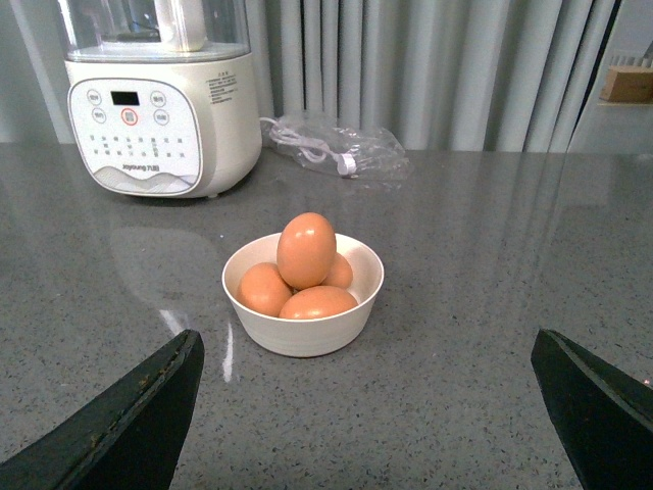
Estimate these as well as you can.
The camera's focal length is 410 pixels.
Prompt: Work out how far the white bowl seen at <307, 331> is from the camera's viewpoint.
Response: 0.262 meters

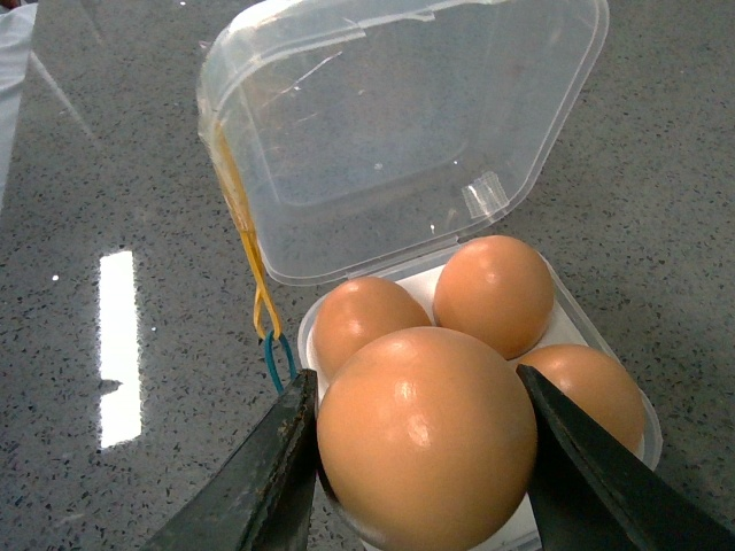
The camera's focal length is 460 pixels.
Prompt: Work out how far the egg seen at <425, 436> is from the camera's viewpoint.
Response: 0.074 meters

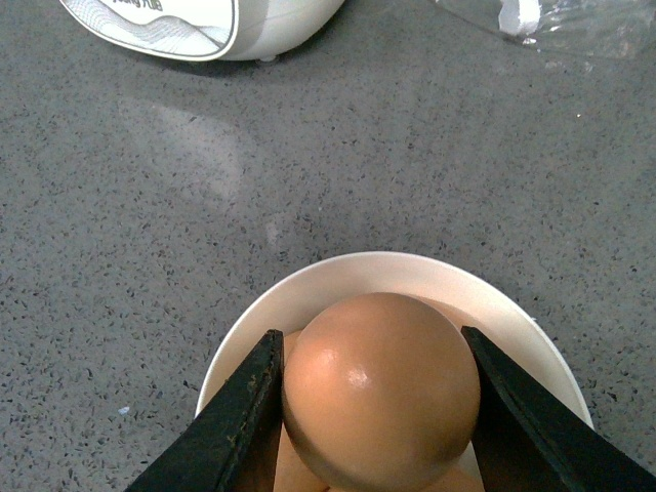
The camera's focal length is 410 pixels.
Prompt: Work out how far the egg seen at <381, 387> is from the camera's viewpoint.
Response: 0.072 meters

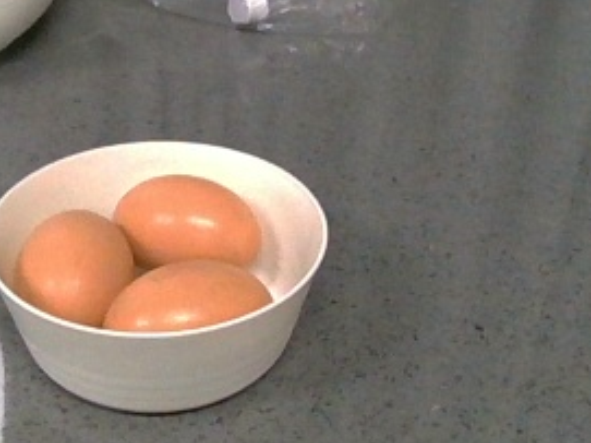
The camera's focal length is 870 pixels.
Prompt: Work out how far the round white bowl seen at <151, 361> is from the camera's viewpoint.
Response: 0.260 meters

